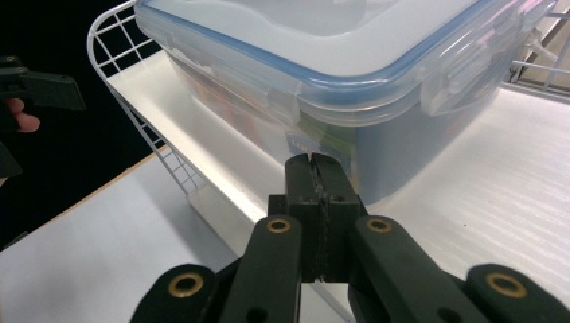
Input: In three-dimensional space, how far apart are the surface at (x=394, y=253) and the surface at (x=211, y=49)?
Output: 0.092 m
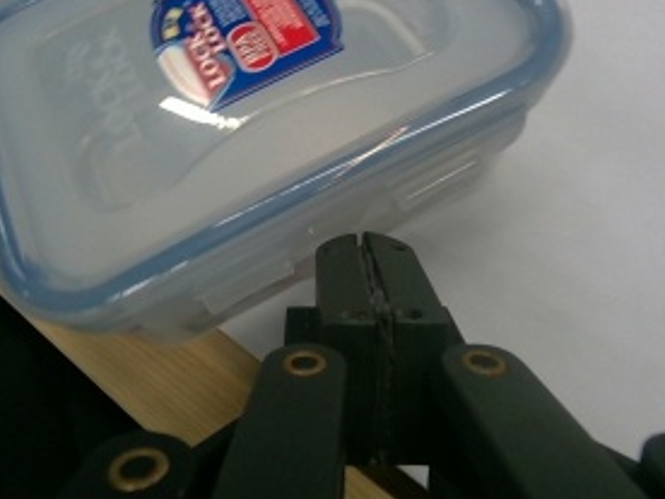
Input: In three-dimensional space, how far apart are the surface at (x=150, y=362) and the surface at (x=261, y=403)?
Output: 0.101 m
